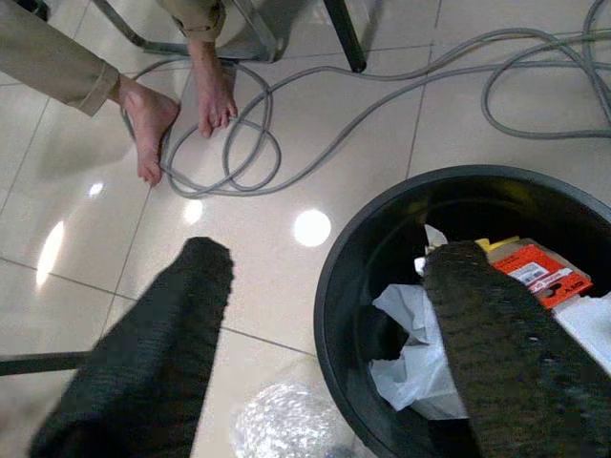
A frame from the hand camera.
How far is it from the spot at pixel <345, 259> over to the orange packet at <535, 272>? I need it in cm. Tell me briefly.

I'd say 15.4 centimeters.

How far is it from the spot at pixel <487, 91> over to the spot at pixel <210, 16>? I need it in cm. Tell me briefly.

I'd say 45.6 centimeters.

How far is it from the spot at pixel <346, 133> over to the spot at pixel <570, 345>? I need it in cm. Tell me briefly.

I'd say 63.2 centimeters.

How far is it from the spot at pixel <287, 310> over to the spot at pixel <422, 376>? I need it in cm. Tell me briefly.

I'd say 27.4 centimeters.

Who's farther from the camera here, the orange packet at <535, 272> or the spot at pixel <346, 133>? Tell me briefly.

The spot at pixel <346, 133> is farther.

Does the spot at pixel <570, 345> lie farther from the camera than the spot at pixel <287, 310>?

no

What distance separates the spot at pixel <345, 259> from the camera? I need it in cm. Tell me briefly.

Depth: 35.3 centimeters.

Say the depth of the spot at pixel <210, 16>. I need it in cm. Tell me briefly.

62.6 centimeters from the camera.

